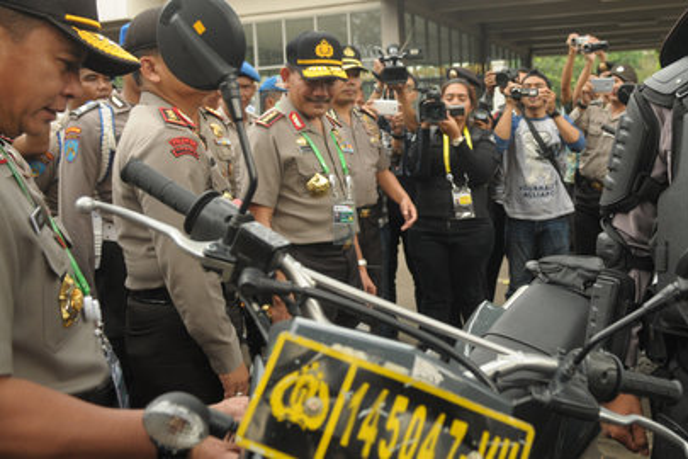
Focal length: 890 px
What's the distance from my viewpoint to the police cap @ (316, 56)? About 2.76 m.
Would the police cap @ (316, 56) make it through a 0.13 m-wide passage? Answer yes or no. No
